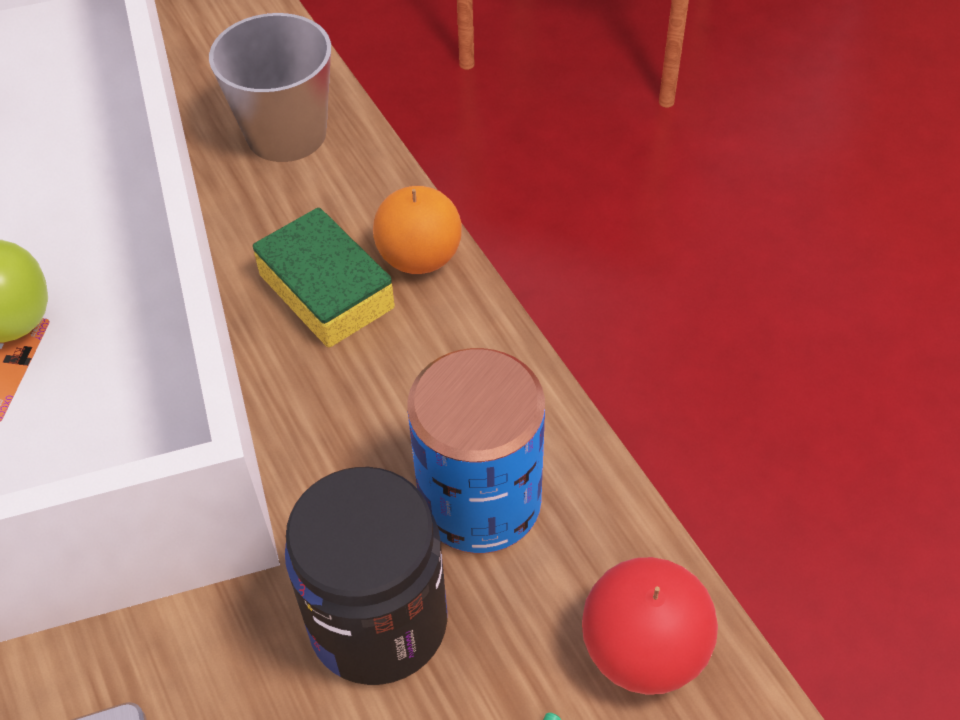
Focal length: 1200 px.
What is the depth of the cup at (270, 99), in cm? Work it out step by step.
Actual size ≈ 10.8 cm
Endpoints: (270, 13), (270, 160)
Size in the image = 160 − 13 = 147 px
Distance = focal length × actual size / size in the image = 1200 × 10.8 / 147 = 88.2 cm
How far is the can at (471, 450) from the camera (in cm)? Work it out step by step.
Actual size ≈ 7.0 cm
Endpoints: (412, 450), (542, 450)
Size in the image = 542 − 412 = 130 px
Distance = focal length × actual size / size in the image = 1200 × 7.0 / 130 = 64.6 cm
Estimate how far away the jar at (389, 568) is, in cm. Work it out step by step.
Actual size ≈ 7.5 cm
Endpoints: (297, 598), (441, 552)
Size in the image = √((441 − 297)² + (598 − 552)²) = 151 px
Distance = focal length × actual size / size in the image = 1200 × 7.5 / 151 = 59.6 cm
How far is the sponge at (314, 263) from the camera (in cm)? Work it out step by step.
Actual size ≈ 9.2 cm
Endpoints: (281, 228), (368, 322)
Size in the image = √((368 − 281)² + (322 − 228)²) = 128 px
Distance = focal length × actual size / size in the image = 1200 × 9.2 / 128 = 86.2 cm
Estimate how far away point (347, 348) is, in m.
0.80
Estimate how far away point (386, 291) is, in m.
0.80
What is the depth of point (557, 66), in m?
2.24
